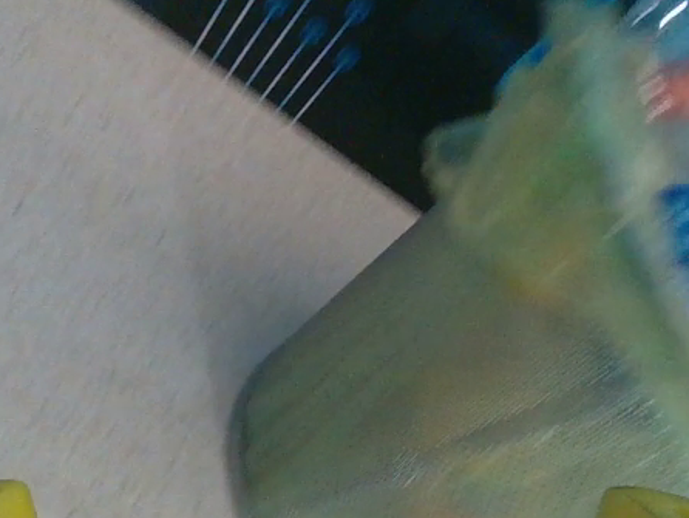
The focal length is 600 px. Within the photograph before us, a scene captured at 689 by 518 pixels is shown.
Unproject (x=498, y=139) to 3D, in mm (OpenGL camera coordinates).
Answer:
(60, 47, -245)

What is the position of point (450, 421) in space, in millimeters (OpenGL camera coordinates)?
(44, -68, -250)

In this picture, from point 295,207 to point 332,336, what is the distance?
8.44 inches

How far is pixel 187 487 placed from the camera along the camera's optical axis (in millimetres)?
337

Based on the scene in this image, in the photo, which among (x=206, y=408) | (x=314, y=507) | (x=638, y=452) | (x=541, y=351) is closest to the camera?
(x=638, y=452)

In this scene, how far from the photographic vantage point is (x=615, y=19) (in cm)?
23.5

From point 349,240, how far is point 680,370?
389 millimetres

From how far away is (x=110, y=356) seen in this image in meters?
0.349

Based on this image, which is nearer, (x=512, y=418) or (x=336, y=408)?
(x=512, y=418)

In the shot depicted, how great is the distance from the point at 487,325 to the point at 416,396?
5.0 cm

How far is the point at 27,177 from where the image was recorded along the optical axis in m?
0.374

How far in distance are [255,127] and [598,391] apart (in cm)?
41.2

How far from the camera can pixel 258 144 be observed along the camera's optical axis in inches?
21.04

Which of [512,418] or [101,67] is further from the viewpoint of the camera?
[101,67]

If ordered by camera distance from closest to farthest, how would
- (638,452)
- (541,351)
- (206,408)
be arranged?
(638,452) → (541,351) → (206,408)

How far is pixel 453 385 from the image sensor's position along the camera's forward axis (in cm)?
25.0

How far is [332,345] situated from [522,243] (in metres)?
0.138

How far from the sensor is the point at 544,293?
0.212 meters

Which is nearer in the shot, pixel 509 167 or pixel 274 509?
pixel 509 167

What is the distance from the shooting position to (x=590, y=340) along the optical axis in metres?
0.202

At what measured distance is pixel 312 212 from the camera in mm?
534

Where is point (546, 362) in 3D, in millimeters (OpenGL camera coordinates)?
(72, -37, -218)

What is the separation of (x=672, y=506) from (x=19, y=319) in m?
0.334
